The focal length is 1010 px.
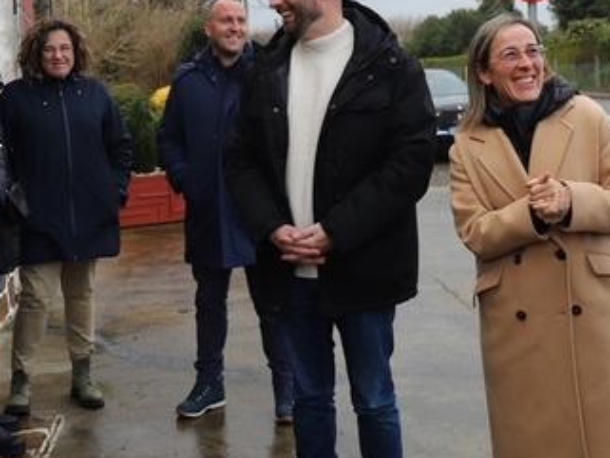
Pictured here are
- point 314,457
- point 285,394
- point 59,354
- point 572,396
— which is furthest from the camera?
point 59,354

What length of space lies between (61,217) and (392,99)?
2195mm

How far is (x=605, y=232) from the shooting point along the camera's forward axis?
2.90 m

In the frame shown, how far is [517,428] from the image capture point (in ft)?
9.75

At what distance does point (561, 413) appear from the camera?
2.90 meters

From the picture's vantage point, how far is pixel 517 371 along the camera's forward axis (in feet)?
9.72

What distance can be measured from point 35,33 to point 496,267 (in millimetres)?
2862

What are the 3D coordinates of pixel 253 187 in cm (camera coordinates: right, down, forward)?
(-18, -15, 346)

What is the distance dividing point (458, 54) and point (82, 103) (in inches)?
1986

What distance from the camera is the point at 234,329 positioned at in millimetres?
6346

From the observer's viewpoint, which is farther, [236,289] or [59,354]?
[236,289]

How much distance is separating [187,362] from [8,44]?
4268mm

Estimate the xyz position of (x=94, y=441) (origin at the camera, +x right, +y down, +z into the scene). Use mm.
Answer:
(-926, 928, 4507)

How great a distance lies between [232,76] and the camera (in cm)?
490

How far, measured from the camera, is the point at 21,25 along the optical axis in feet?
33.6

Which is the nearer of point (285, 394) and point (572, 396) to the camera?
point (572, 396)

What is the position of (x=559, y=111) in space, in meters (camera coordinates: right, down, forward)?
(0.76, -0.35, 2.99)

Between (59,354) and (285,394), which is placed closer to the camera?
(285,394)

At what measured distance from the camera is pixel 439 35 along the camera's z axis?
5914 cm

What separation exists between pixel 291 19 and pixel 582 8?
5213cm

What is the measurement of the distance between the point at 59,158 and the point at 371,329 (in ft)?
7.18

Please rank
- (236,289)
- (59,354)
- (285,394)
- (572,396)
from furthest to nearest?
(236,289) → (59,354) → (285,394) → (572,396)

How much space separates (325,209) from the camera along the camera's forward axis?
331 cm
